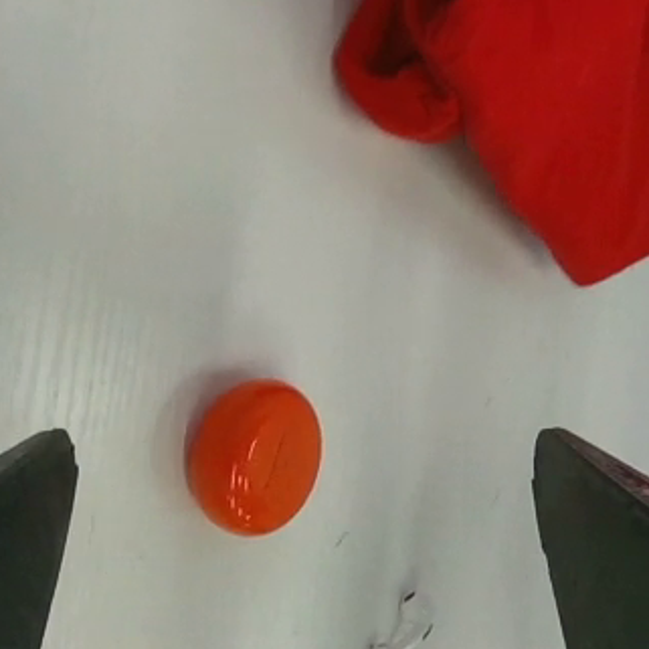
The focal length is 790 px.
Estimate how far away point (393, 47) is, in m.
0.262
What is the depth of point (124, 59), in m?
0.204
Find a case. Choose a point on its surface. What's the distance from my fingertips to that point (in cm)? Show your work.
Where the fingertips would meet: pixel (301, 446), depth ≈ 14.9 cm
Case: pixel (255, 455), depth ≈ 23.2 cm
Forward = object depth - fingertip depth = 23.2 - 14.9 = 8.3 cm
Right of the fingertips ≈ -1.5 cm
Down from the fingertips ≈ 1.4 cm
Distance = sqrt(forward^2 + right^2 + down^2) = sqrt(8.3^2 + (-1.5)^2 + 1.4^2) = 8.5 cm
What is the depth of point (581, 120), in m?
0.308
